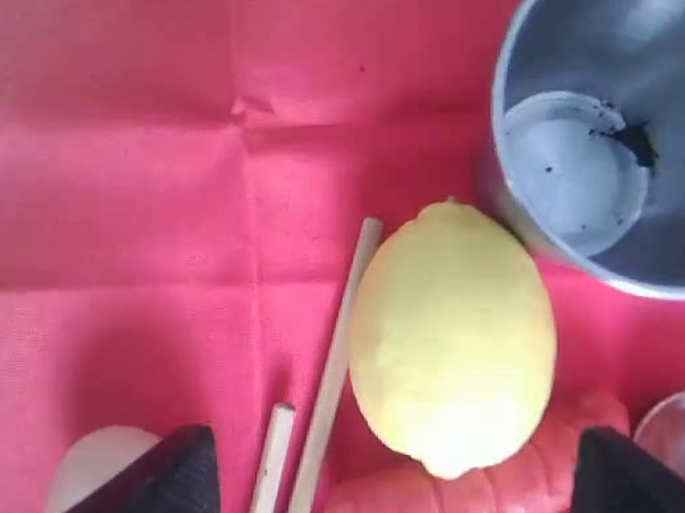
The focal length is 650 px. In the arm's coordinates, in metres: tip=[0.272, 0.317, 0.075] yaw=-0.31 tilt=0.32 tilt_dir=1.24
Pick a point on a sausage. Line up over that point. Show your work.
Sausage: at (463, 508)
Where the gripper would land: (396, 420)
Offset right in the image ≈ 0.020 m
Offset up in the image ≈ -0.028 m
Image right, in the arm's axes = (cos(yaw), sin(yaw)) = (cos(-0.31), sin(-0.31)) = (0.952, -0.305)
Image up, in the arm's axes = (-sin(yaw), cos(yaw)) = (0.305, 0.952)
Move = offset right · image right + offset up · image up = 0.020 · (0.952, -0.305) + (-0.028) · (0.305, 0.952) = (0.010, -0.033) m
Goal = tip + move = (0.272, 0.317) + (0.010, -0.033) = (0.282, 0.284) m
Distance to move = √(0.010² + (-0.033)²) = 0.034 m
Lined up before moving (within 0.02 m)? 0.034 ≥ 0.02, so no
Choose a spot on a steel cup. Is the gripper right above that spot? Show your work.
Steel cup: at (661, 147)
Where the gripper would land: (396, 420)
Offset right in the image ≈ 0.081 m
Offset up in the image ≈ 0.076 m
Image right, in the arm's axes = (cos(yaw), sin(yaw)) = (cos(-0.31), sin(-0.31)) = (0.952, -0.305)
Image up, in the arm's axes = (-sin(yaw), cos(yaw)) = (0.305, 0.952)
Move = offset right · image right + offset up · image up = 0.081 · (0.952, -0.305) + 0.076 · (0.305, 0.952) = (0.100, 0.048) m
Goal = tip + move = (0.272, 0.317) + (0.100, 0.048) = (0.372, 0.365) m
Distance to move = √(0.100² + 0.048²) = 0.111 m
Lined up (within 0.02 m)? 0.111 ≥ 0.02, so no
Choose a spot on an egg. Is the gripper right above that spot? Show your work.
Egg: at (97, 463)
Where the gripper would land: (396, 420)
Offset right in the image ≈ -0.083 m
Offset up in the image ≈ -0.018 m
Image right, in the arm's axes = (cos(yaw), sin(yaw)) = (cos(-0.31), sin(-0.31)) = (0.952, -0.305)
Image up, in the arm's axes = (-sin(yaw), cos(yaw)) = (0.305, 0.952)
Move = offset right · image right + offset up · image up = -0.083 · (0.952, -0.305) + (-0.018) · (0.305, 0.952) = (-0.085, 0.008) m
Goal = tip + move = (0.272, 0.317) + (-0.085, 0.008) = (0.187, 0.325) m
Distance to move = √((-0.085)² + 0.008²) = 0.085 m
Lined up (within 0.02 m)? 0.085 ≥ 0.02, so no
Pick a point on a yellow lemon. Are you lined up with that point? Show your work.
Yellow lemon: at (452, 337)
Where the gripper would land: (396, 420)
Offset right in the image ≈ 0.013 m
Offset up in the image ≈ 0.021 m
Image right, in the arm's axes = (cos(yaw), sin(yaw)) = (cos(-0.31), sin(-0.31)) = (0.952, -0.305)
Image up, in the arm's axes = (-sin(yaw), cos(yaw)) = (0.305, 0.952)
Move = offset right · image right + offset up · image up = 0.013 · (0.952, -0.305) + 0.021 · (0.305, 0.952) = (0.019, 0.016) m
Goal = tip + move = (0.272, 0.317) + (0.019, 0.016) = (0.291, 0.333) m
Distance to move = √(0.019² + 0.016²) = 0.025 m
Lined up (within 0.02 m)? 0.025 ≥ 0.02, so no
